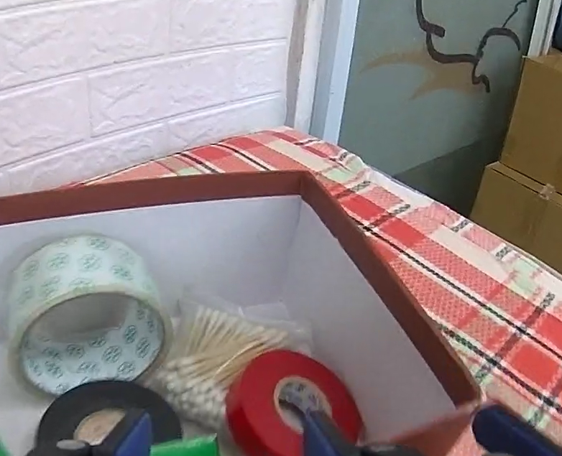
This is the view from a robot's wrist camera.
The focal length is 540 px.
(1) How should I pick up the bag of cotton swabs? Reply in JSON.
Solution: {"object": "bag of cotton swabs", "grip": "gently pinch the plastic bag", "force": "light", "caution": "avoid bending the swabs or spilling them"}
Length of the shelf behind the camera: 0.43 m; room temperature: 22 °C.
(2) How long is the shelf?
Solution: 0.43 m
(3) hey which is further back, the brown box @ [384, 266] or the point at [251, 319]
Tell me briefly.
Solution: The point at [251, 319], I'd say.
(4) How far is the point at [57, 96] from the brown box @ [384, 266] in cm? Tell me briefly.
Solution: About 36.6 centimeters, straight-line.
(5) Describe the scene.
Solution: An open box with a reddish-brown rim and a pale interior holds several rolls of tape and a clear bag of swabs. It sits on a plaid cloth beside a white brick-patterned wall. Cardboard boxes are stacked in the background on the right.
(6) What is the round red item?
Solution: It is a roll of red tape.
